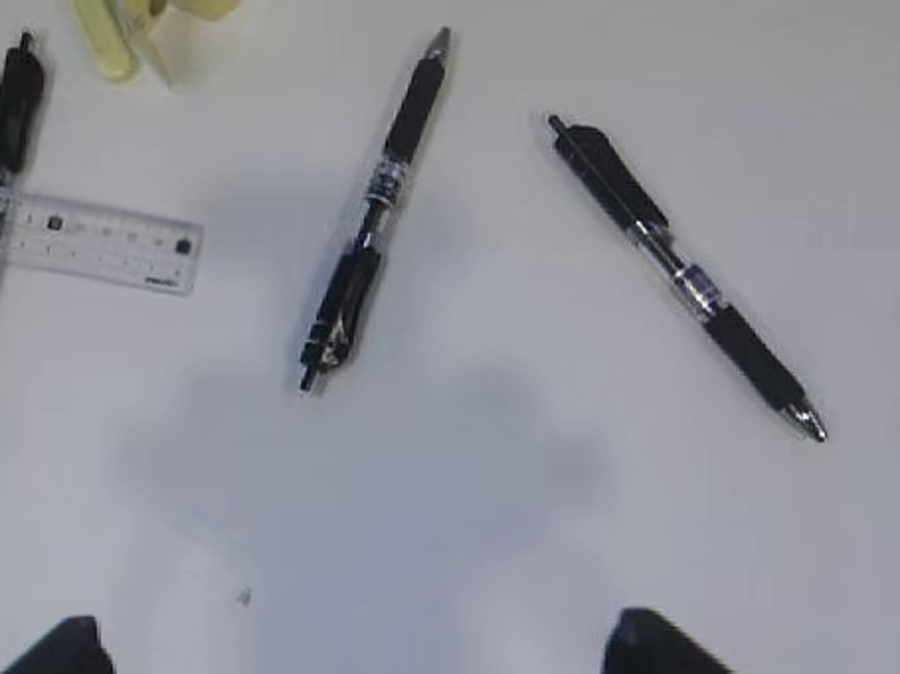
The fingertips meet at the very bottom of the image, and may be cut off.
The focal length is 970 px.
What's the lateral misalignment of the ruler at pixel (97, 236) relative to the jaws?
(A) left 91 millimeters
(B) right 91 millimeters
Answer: A
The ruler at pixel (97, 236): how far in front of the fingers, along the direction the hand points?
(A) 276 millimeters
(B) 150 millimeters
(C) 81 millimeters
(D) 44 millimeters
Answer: A
